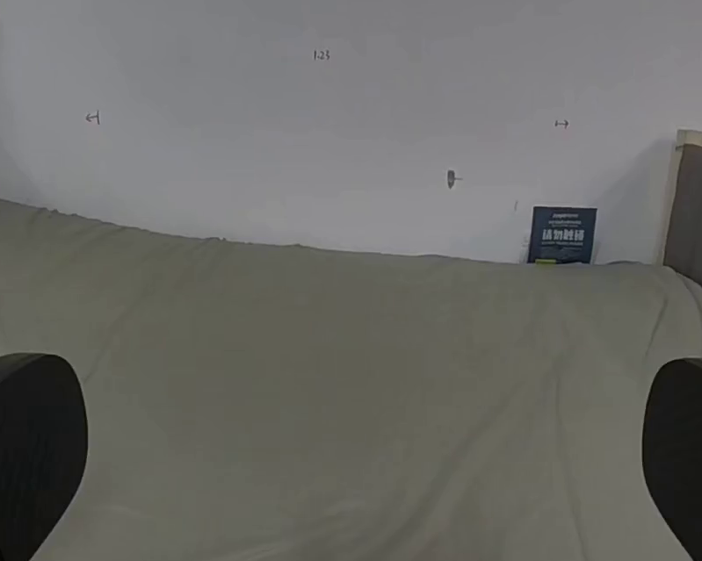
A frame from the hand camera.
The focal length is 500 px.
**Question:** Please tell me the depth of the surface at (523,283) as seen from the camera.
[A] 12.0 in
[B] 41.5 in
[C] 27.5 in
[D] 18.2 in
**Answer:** B

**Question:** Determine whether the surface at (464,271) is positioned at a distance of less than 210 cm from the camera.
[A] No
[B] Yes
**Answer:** B

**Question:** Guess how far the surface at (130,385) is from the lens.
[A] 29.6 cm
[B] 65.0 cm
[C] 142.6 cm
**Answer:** B

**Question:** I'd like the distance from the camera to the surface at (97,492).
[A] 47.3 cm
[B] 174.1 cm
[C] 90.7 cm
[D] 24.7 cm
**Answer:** A

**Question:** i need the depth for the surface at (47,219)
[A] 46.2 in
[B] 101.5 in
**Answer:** A

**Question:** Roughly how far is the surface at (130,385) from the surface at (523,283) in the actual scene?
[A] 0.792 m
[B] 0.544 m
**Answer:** A

